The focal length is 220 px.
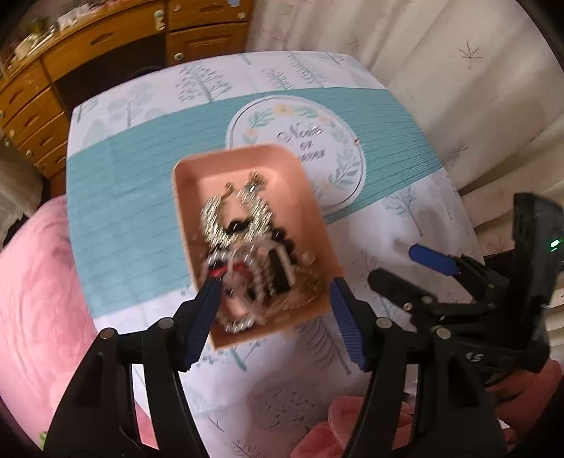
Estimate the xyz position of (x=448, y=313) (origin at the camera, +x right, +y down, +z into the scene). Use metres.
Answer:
(0.100, 0.053, 0.089)

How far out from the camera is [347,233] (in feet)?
0.882

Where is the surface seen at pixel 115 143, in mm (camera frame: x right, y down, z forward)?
(-230, -112, 231)

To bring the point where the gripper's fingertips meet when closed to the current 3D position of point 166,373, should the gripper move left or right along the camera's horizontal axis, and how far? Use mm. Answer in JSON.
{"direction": "left", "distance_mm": 35}

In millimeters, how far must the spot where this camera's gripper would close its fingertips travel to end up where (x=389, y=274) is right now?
79

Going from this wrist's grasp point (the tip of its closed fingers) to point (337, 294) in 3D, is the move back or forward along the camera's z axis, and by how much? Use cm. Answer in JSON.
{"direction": "back", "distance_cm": 2.5}

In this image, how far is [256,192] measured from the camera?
0.248 metres

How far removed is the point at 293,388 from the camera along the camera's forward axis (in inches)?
7.72

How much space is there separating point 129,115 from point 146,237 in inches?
8.05

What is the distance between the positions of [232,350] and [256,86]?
1.257 ft

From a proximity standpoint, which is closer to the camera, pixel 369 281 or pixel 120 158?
pixel 369 281

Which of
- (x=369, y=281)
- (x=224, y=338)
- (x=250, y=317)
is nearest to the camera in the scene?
(x=369, y=281)

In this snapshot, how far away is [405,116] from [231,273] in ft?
1.672

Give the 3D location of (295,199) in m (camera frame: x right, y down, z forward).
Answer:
(0.021, -0.027, 0.251)

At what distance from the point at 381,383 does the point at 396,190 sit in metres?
0.331

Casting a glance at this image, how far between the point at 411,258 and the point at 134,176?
0.339 m

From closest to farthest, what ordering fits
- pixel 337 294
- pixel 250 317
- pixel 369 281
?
pixel 337 294, pixel 369 281, pixel 250 317

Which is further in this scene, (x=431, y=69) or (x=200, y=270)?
(x=431, y=69)

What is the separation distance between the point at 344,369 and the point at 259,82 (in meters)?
0.453

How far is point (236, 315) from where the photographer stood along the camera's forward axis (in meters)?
0.204

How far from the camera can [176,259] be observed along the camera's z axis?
21.2cm

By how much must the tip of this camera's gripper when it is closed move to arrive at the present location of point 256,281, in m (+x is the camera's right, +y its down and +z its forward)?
(-0.020, 0.019, 0.065)

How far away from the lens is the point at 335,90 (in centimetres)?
36.4

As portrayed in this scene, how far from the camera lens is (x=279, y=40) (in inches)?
23.69

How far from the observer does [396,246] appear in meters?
0.283

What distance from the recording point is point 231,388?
183 millimetres
